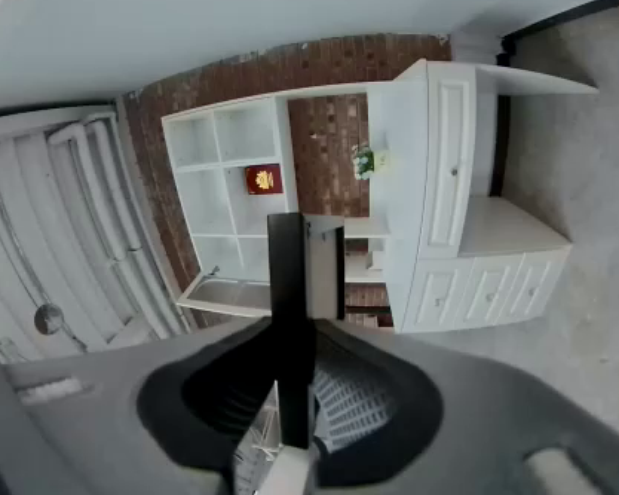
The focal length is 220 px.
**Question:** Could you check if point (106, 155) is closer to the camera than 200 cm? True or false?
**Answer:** true

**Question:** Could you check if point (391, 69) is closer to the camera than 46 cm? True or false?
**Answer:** false

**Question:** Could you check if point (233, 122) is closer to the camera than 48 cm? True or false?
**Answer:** false

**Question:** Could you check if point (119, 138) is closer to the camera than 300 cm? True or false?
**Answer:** true

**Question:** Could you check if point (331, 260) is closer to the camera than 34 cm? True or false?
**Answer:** true

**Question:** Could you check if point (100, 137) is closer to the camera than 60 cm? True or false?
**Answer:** false

